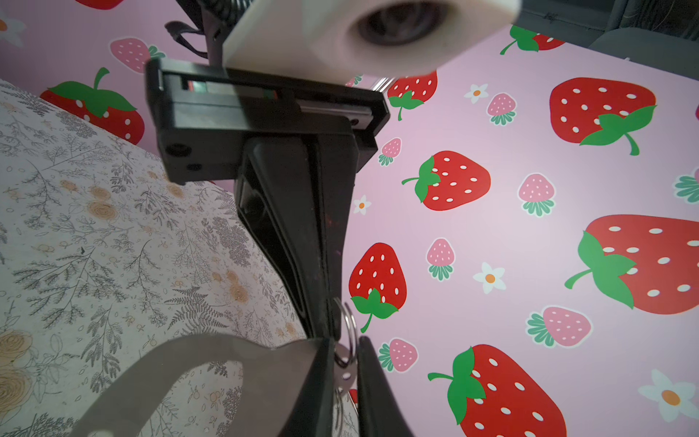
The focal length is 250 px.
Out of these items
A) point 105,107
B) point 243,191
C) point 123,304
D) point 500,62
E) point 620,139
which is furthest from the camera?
point 500,62

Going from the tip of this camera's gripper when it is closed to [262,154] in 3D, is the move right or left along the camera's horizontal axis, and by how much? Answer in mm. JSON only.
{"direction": "left", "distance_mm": 28}

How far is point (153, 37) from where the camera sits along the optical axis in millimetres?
535

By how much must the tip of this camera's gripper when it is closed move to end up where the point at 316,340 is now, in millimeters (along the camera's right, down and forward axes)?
(-11, -1, 6)

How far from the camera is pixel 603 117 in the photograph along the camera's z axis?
0.538 m

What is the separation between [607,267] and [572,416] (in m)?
0.255

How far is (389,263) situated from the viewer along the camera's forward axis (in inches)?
26.41

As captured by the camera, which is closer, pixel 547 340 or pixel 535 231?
pixel 547 340

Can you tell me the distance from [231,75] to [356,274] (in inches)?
25.91

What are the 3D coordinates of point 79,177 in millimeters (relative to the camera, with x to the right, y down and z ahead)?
(-447, -56, 411)

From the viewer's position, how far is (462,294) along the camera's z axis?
22.04 inches

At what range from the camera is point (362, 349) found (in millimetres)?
84

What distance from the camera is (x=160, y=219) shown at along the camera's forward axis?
485mm

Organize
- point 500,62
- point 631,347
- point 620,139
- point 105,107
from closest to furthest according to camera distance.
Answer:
point 631,347
point 620,139
point 105,107
point 500,62

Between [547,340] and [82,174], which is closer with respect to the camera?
[82,174]

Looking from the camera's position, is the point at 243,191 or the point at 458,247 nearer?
the point at 243,191

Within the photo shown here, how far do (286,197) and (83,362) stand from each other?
354 millimetres

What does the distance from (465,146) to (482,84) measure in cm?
19.5

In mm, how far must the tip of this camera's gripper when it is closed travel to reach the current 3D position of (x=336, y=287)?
23

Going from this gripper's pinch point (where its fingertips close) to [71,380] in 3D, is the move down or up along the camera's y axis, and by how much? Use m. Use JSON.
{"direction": "down", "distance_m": 0.111}

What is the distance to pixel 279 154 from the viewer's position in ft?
0.295

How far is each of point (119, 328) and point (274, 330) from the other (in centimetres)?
27.3

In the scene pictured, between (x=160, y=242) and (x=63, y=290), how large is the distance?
6.18 inches

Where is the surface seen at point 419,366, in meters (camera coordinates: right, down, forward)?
(0.168, 0.324, 0.552)

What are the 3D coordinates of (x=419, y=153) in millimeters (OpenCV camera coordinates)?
(223, -169, 740)

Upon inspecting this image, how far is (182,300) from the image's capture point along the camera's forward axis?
405 millimetres

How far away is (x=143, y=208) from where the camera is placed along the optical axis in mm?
474
